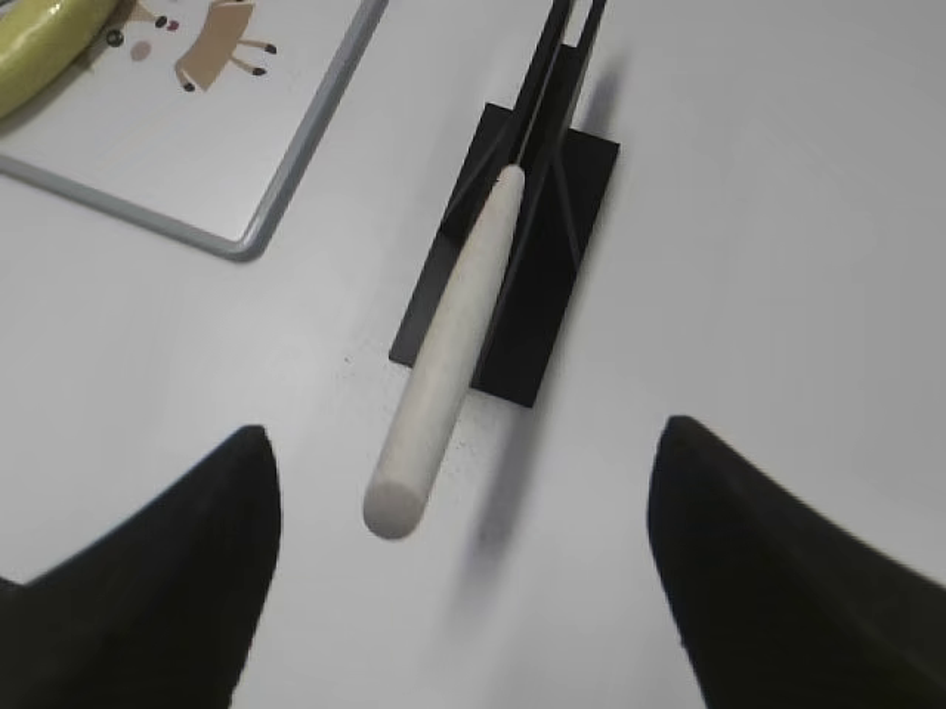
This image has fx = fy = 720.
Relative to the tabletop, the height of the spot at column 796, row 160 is 0 in.
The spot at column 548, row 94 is 5 in above the tabletop.
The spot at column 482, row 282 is 6 in above the tabletop.
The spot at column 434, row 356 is 6 in above the tabletop.
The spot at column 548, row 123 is 5 in above the tabletop.
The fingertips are 10 in off the tabletop.
